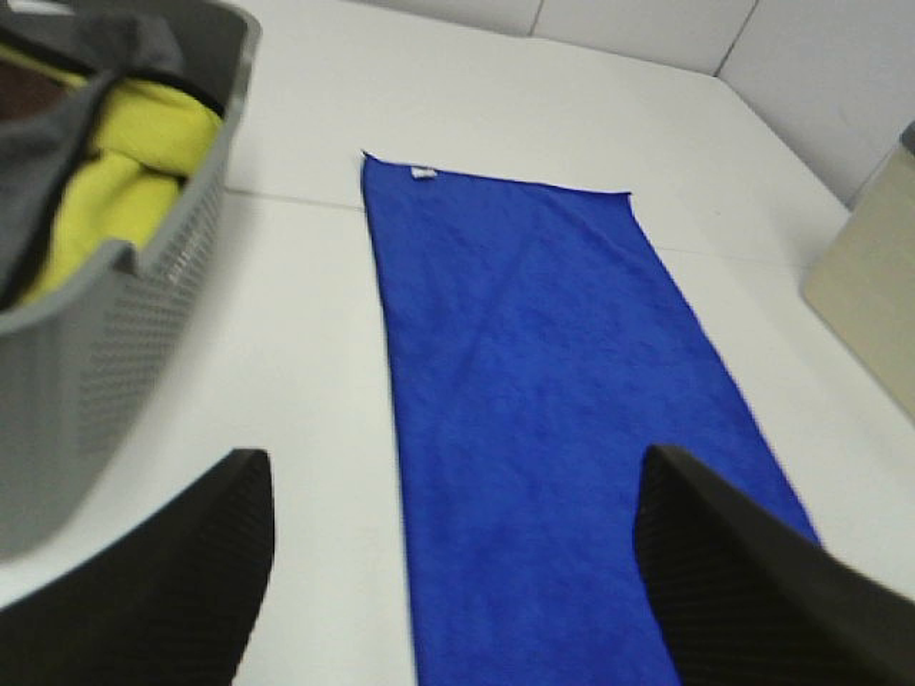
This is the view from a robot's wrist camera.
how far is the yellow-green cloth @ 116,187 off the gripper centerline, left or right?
20.1 cm to the left
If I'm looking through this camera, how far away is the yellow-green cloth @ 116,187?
43.2 cm
